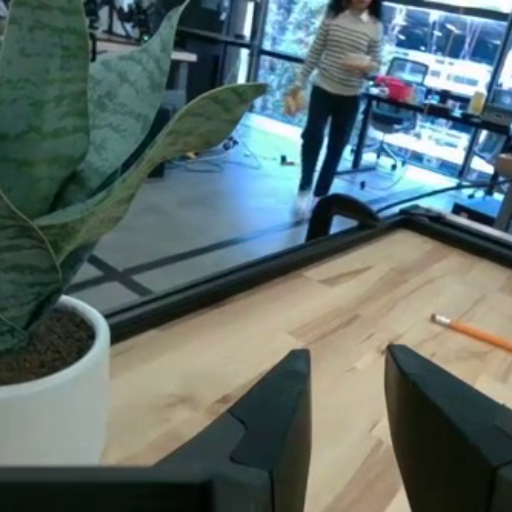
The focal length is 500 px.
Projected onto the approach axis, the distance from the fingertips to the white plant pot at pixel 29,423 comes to 0.09 m.
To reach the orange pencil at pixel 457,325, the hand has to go right.
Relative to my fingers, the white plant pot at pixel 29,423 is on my left.
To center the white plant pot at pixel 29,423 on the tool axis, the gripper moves 0.13 m to the left and 0.08 m down.
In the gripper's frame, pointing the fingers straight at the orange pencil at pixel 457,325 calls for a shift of 0.15 m to the right and 0.16 m down.
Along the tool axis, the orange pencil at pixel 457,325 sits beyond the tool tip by 0.37 m.
